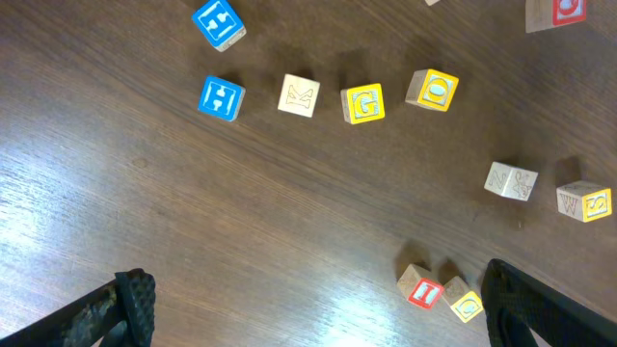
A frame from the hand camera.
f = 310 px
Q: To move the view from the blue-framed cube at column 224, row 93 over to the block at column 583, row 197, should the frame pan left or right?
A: Right
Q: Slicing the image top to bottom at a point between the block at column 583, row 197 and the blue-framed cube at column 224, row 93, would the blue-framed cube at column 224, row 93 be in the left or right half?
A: Left
